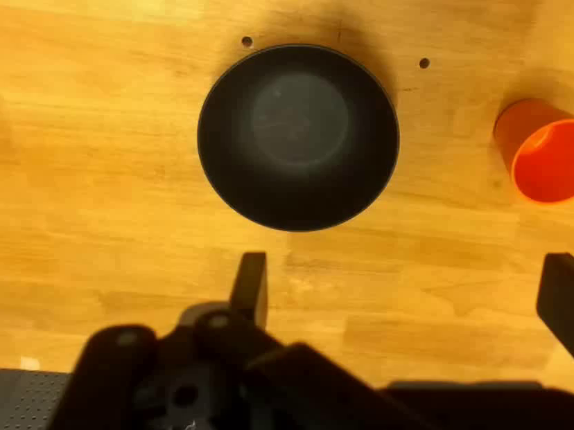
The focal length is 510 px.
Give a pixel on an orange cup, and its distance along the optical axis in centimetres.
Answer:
(558, 163), 46 centimeters
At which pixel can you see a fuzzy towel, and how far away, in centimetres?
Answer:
I can't answer that: there isn't a fuzzy towel in the photo.
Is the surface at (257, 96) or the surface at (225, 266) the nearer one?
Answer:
the surface at (257, 96)
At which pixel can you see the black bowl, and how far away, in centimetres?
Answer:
(298, 139), 50 centimeters
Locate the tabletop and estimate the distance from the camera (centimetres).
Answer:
(73, 243), 59 centimeters
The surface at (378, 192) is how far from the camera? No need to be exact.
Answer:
46 centimeters
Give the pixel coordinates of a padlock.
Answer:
This photo doesn't show any padlock.
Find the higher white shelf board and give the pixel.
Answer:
No higher white shelf board in view, so I can't say.
